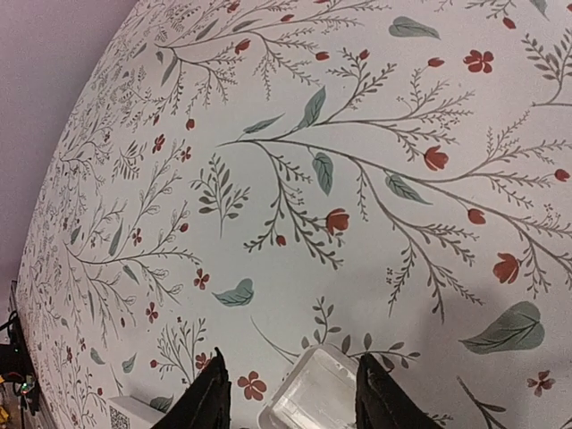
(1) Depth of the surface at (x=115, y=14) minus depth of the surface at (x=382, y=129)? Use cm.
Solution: approximately 34 centimeters
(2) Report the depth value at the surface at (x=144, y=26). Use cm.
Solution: approximately 37 centimeters
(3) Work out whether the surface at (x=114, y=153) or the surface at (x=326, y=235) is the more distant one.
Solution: the surface at (x=114, y=153)
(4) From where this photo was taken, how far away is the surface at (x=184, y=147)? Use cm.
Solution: approximately 21 centimeters
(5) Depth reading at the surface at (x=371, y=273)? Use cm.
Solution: approximately 12 centimeters
